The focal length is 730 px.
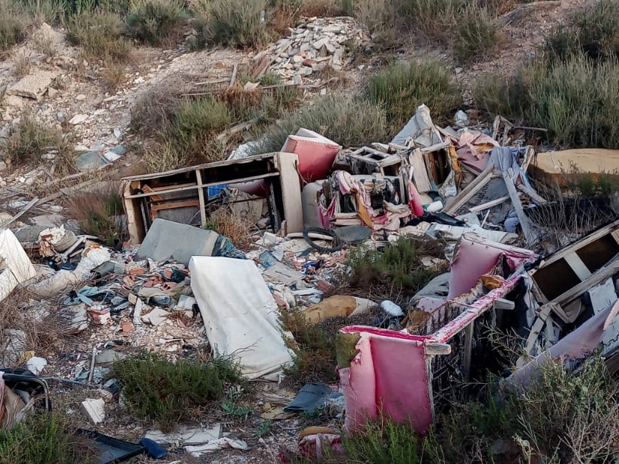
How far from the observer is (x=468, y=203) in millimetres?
7996

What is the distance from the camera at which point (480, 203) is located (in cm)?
796

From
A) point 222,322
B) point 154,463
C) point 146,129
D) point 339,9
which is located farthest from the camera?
point 339,9

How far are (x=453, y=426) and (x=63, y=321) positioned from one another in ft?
12.6

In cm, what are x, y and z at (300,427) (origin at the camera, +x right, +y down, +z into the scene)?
(-6, 123, 459)

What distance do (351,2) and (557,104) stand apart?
6278 mm

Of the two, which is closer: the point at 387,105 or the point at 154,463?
the point at 154,463

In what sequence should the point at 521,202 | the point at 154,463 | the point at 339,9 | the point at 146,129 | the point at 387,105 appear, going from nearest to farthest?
the point at 154,463 < the point at 521,202 < the point at 387,105 < the point at 146,129 < the point at 339,9

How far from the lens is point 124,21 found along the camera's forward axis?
50.4 feet

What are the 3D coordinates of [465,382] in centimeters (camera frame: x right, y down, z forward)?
(82, 80, 399)

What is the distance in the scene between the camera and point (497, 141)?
9.15 m

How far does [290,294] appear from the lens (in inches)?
251

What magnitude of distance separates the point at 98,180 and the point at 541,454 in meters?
8.44

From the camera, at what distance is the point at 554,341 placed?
4.07 metres

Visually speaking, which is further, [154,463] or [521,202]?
[521,202]

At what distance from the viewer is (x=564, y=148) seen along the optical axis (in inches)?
352

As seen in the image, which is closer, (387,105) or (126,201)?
(126,201)

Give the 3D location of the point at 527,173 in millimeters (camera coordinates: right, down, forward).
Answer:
(2251, -619, 7963)

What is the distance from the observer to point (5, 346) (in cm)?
561

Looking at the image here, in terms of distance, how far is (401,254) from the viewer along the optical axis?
6627mm

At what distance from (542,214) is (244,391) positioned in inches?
136

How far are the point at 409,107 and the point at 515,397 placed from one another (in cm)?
698

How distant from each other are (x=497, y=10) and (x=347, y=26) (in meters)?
2.59
